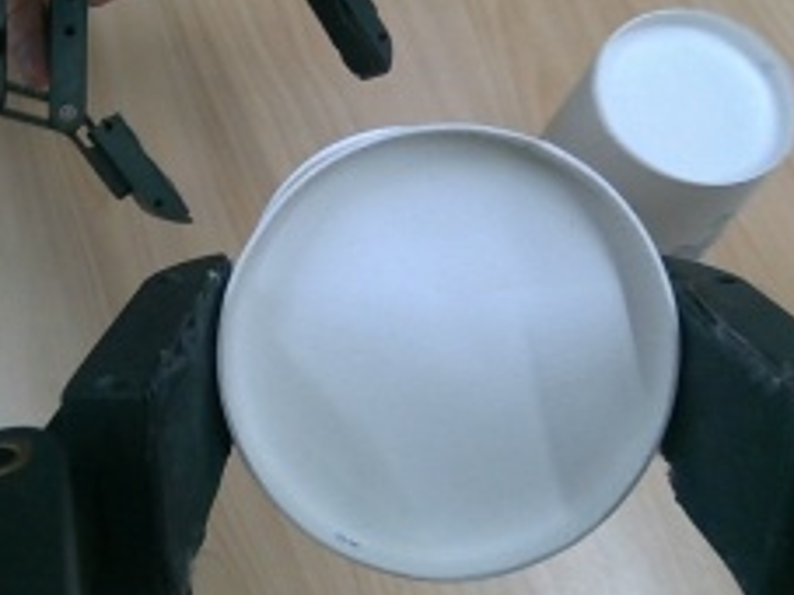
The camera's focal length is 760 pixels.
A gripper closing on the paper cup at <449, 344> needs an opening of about 5.3 cm.
